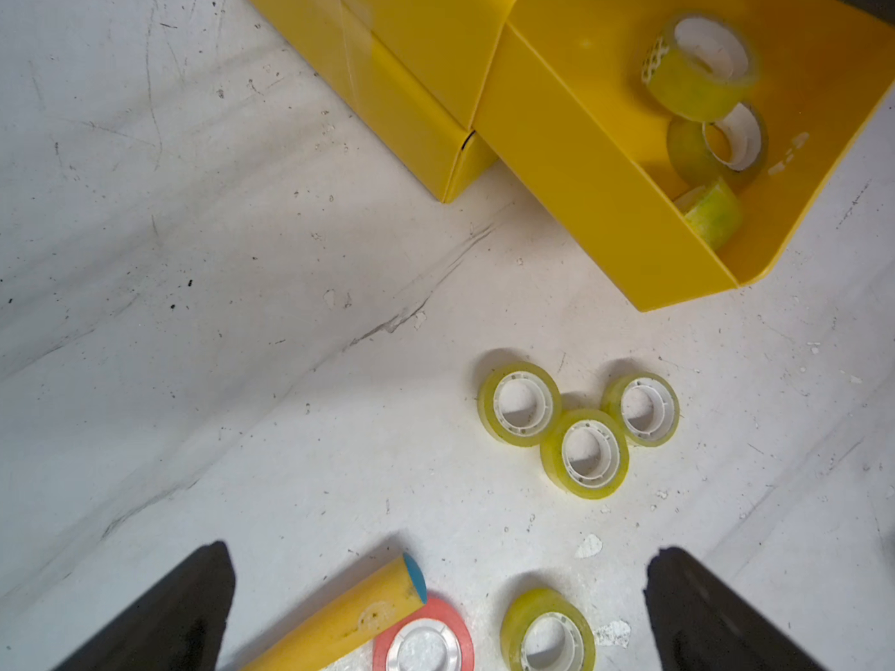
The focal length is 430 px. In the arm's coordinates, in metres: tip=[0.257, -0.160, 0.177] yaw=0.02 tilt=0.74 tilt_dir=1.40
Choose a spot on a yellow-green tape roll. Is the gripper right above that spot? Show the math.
Yellow-green tape roll: at (547, 635)
Where the gripper would land: (400, 494)
Error right in the image ≈ 0.086 m
Error up in the image ≈ -0.074 m
Image right, in the arm's axes = (cos(yaw), sin(yaw)) = (cos(0.02), sin(0.02)) = (1.000, 0.020)
Image up, in the arm's axes = (-sin(yaw), cos(yaw)) = (-0.020, 1.000)
Move = error right × image right + error up × image up = 0.086 × (1.000, 0.020) + (-0.074) × (-0.020, 1.000) = (0.087, -0.072) m
New position = tip + move = (0.257, -0.160) + (0.087, -0.072) = (0.344, -0.232) m
Length of the move = √(0.087² + (-0.072)²) = 0.113 m
Lined up (within 0.02 m)? 0.113 ≥ 0.02, so no
